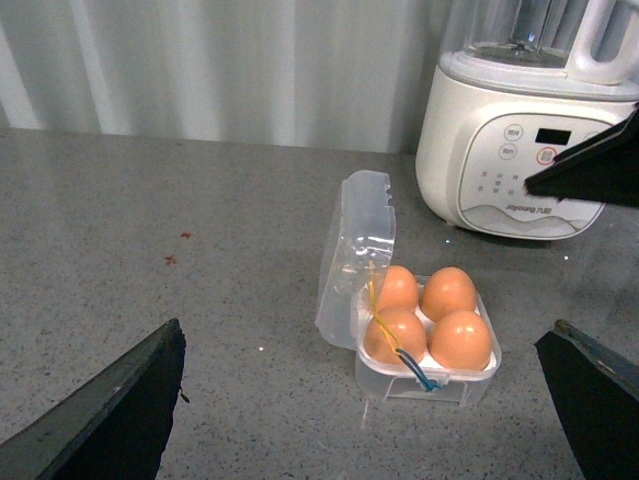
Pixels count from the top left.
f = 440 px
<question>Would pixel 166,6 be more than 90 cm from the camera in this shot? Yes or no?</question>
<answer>No</answer>
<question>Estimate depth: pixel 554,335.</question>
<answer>Approximately 3.7 in</answer>
